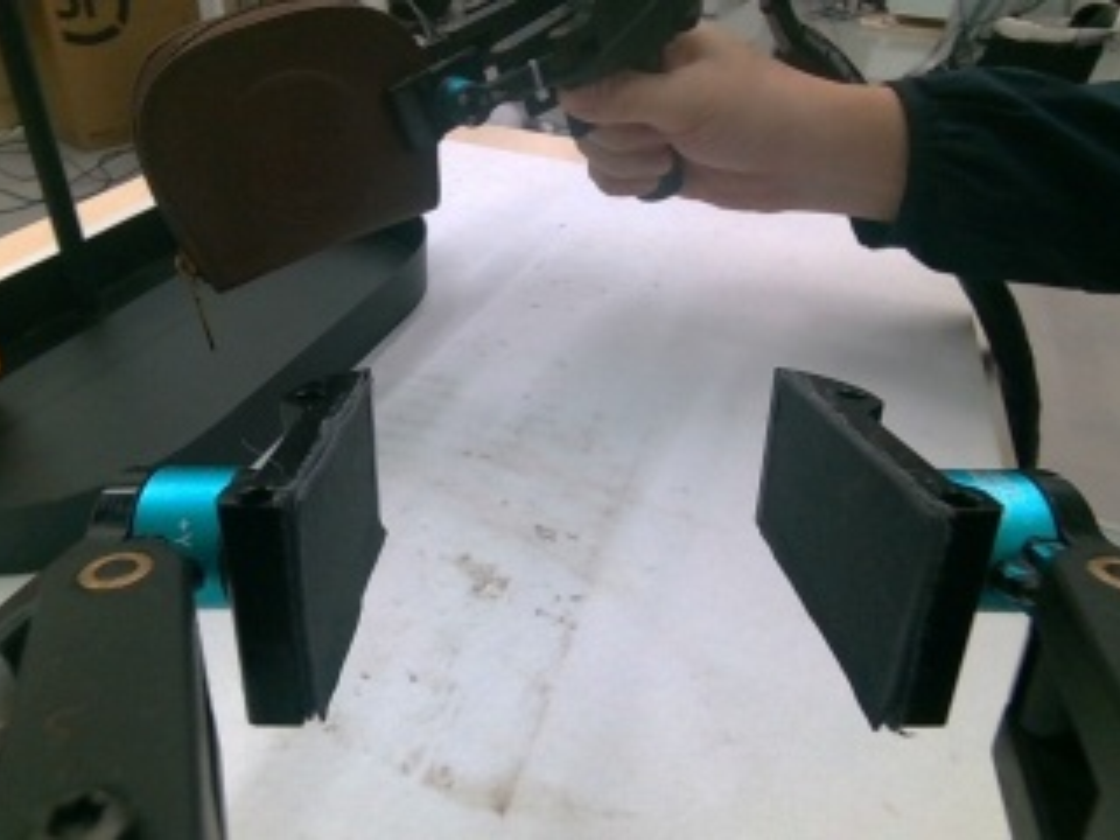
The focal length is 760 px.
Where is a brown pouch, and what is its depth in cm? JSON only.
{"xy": [285, 169], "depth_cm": 26.2}
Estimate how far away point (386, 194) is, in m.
0.285
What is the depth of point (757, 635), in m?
0.243
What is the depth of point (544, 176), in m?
0.560
